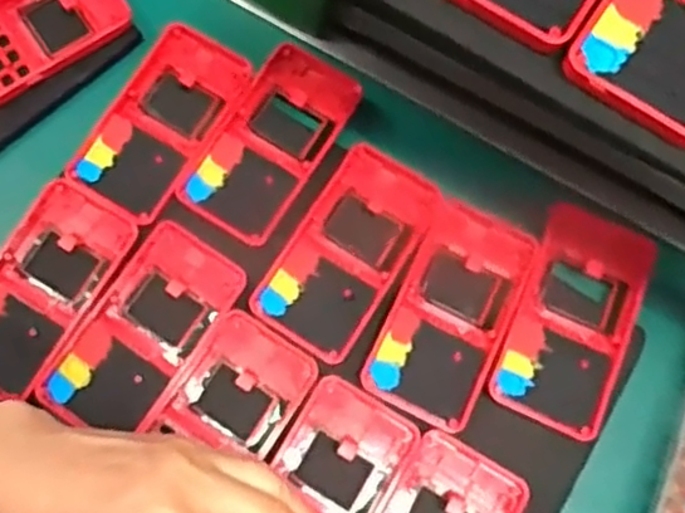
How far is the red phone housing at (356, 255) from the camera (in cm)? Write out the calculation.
Endpoints: (405, 167), (289, 340)
Physical size ≈ 12.0 cm
Apparent size = √((405 - 289)² + (340 - 167)²) = 208 px
Focal length ≈ 810 px
Depth = focal length × physical size / apparent size = 810 × 12.0 / 208 = 46.7 cm
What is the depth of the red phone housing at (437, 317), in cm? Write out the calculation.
Endpoints: (492, 218), (405, 413)
Physical size ≈ 12.0 cm
Apparent size = √((492 - 405)² + (413 - 218)²) = 214 px
Depth = focal length × physical size / apparent size = 810 × 12.0 / 214 = 45.4 cm
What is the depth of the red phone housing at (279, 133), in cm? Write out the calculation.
Endpoints: (326, 61), (214, 226)
Physical size ≈ 12.0 cm
Apparent size = √((326 - 214)² + (226 - 61)²) = 199 px
Depth = focal length × physical size / apparent size = 810 × 12.0 / 199 = 48.8 cm
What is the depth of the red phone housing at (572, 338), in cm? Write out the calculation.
Endpoints: (611, 221), (539, 423)
Physical size ≈ 12.2 cm
Apparent size = √((611 - 539)² + (423 - 221)²) = 214 px
Depth = focal length × physical size / apparent size = 810 × 12.2 / 214 = 46.2 cm
